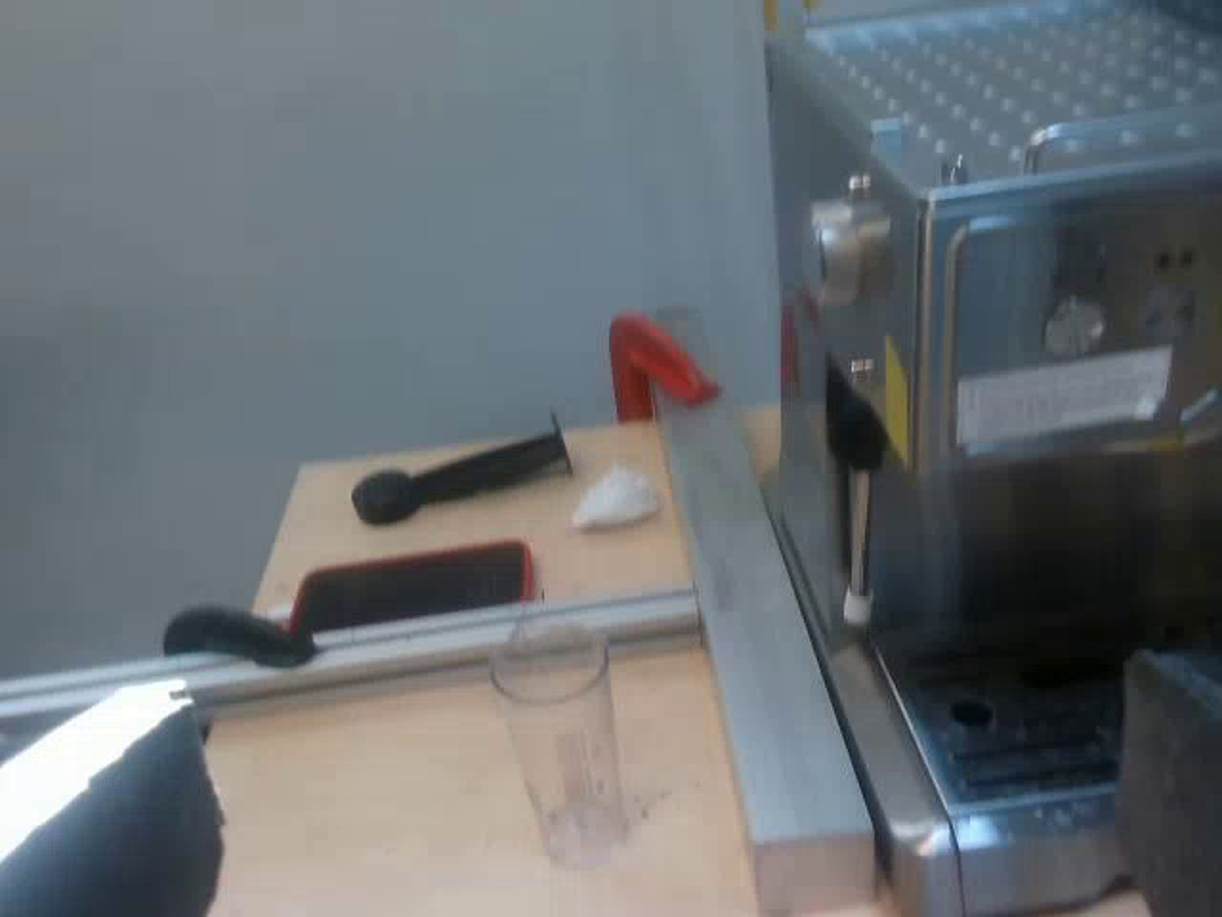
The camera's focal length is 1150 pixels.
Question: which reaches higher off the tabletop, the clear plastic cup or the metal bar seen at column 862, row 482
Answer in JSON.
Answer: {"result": "metal bar"}

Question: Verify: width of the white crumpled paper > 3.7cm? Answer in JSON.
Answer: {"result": true}

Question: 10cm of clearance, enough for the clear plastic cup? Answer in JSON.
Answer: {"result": true}

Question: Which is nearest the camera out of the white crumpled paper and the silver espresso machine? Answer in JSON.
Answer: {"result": "silver espresso machine"}

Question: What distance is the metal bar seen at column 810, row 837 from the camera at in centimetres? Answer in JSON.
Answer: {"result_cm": 48.3}

